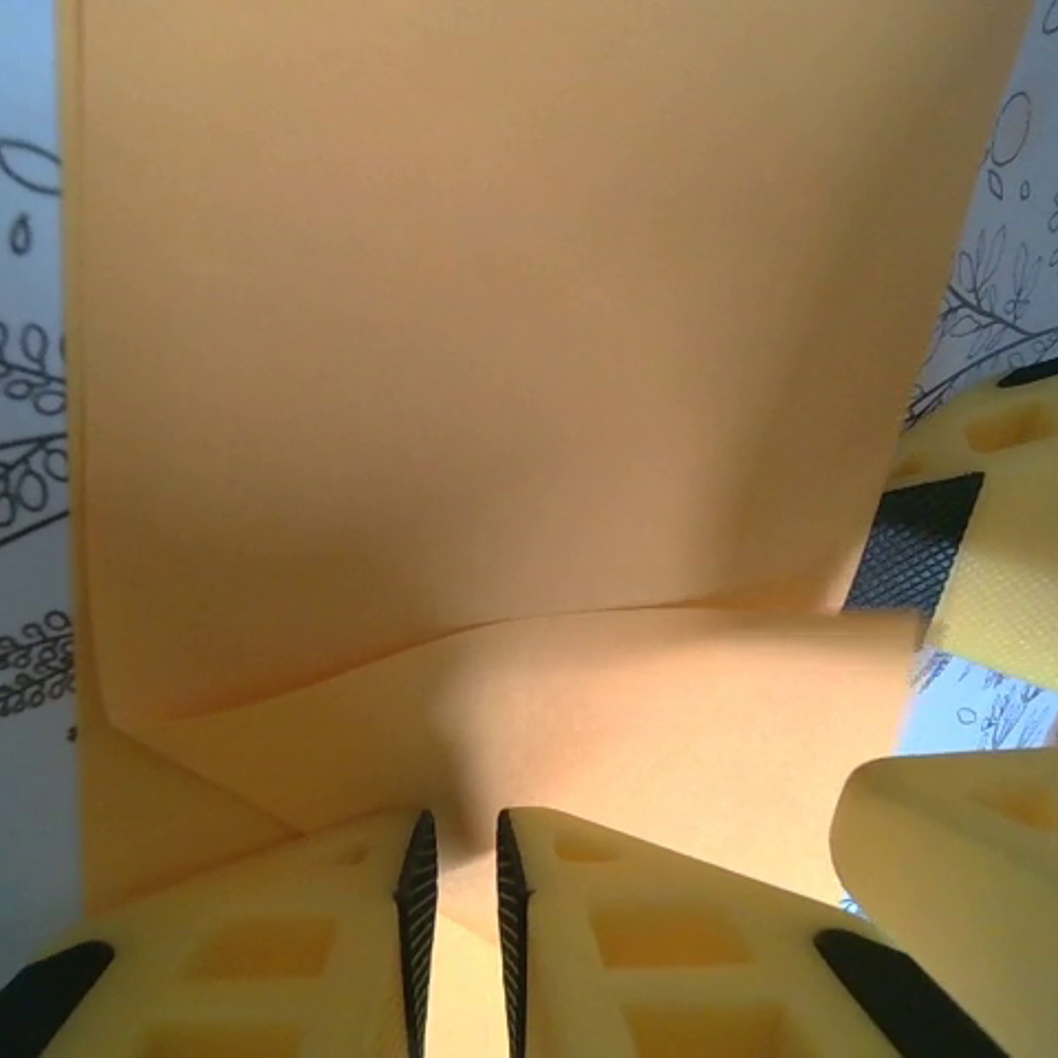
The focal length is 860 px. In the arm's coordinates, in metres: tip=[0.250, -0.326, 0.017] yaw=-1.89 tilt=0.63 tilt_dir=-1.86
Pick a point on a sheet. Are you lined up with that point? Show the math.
Sheet: at (505, 331)
Spot straight below the gripper: (457, 839)
Offset right in the picture ≈ 0.006 m
Offset up in the picture ≈ 0.055 m
Picture right, in the arm's axes = (cos(yaw), sin(yaw)) = (cos(-1.89), sin(-1.89)) = (-0.314, -0.949)
Picture up, in the arm's axes = (-sin(yaw), cos(yaw)) = (0.949, -0.314)
Move = offset right * picture right + offset up * picture up = 0.006 * (-0.314, -0.949) + 0.055 * (0.949, -0.314) = (0.050, -0.023) m
New position = tip + move = (0.250, -0.326) + (0.050, -0.023) = (0.300, -0.349) m
Distance to move = sqrt(0.050^2 + (-0.023)^2) = 0.055 m
Lined up (within 0.02 m)? 0.055 >= 0.02, so no
